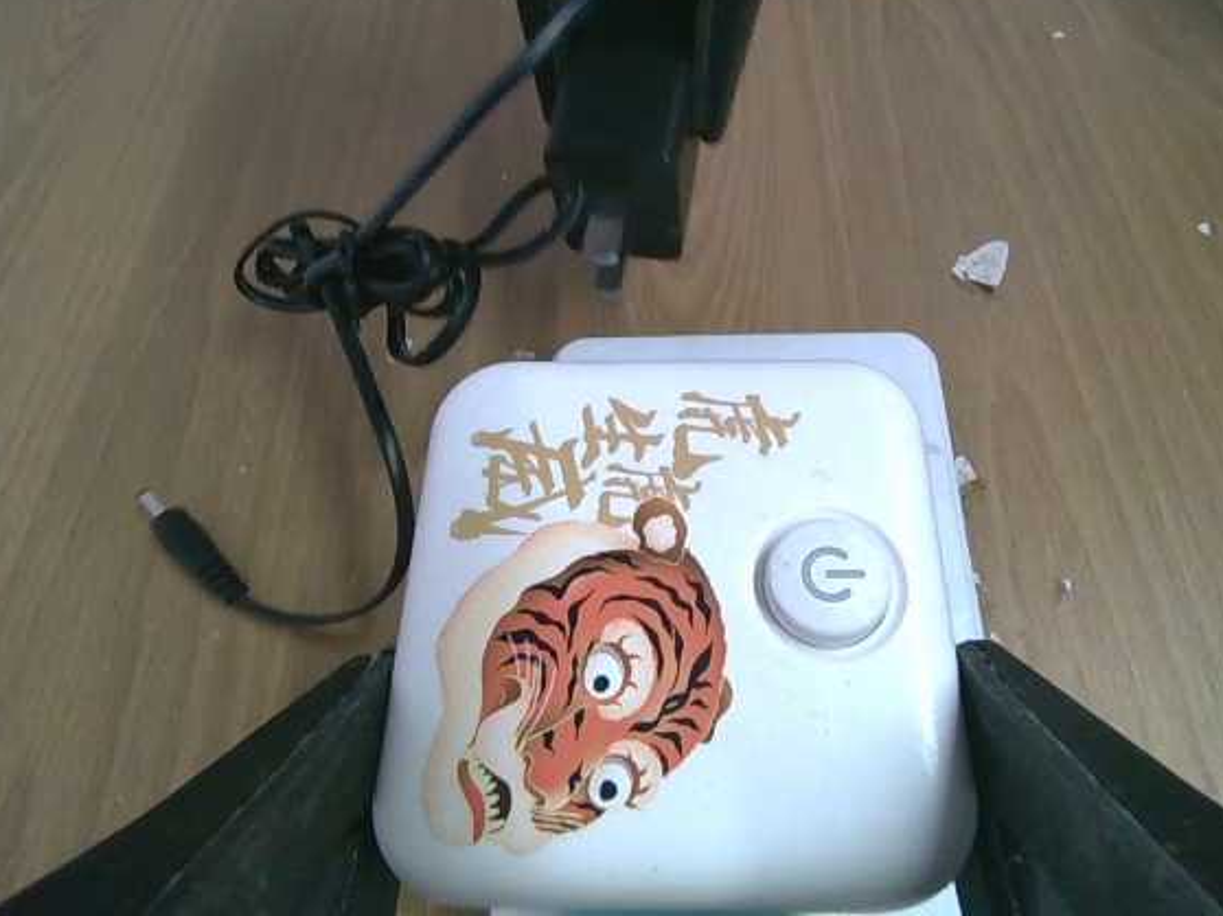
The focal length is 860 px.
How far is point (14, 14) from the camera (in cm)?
30.4
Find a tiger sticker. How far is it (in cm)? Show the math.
Position in the image: (579, 654)
Opposite edges: (439, 728), (720, 617)
Size in the image = √((720 − 439)² + (728 − 617)²) = 302 px
Physical size ≈ 2.8 cm
Depth = focal length × physical size ÷ size in the image = 860 × 2.8 ÷ 302 = 8.0 cm
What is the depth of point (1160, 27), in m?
0.266
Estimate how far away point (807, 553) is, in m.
0.085
